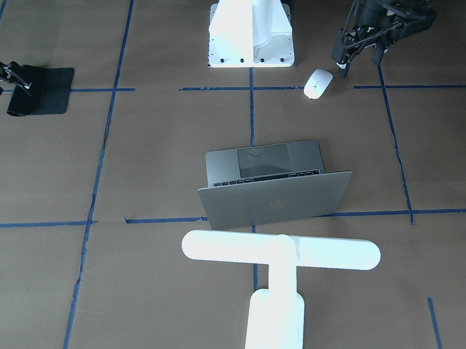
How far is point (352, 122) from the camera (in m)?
0.967
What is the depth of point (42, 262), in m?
0.776
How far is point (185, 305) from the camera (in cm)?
74.8
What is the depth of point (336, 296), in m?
0.764
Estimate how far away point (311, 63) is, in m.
1.052
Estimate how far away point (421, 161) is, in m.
0.925
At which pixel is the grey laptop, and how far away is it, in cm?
(250, 186), 64.8 cm
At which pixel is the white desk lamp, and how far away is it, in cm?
(275, 317), 42.3 cm
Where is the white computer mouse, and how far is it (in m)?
(318, 82), 0.986 m
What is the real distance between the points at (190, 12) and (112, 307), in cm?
92.3
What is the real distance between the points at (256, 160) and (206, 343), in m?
0.447
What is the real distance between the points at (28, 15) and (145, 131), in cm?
60.6
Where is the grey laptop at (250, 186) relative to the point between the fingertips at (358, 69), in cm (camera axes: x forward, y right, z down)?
-5.3, -22.3, 24.4
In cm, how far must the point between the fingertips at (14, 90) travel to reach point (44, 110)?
8.0
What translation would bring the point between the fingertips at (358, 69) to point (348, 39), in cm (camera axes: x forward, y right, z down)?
-10.5, -4.4, -1.9
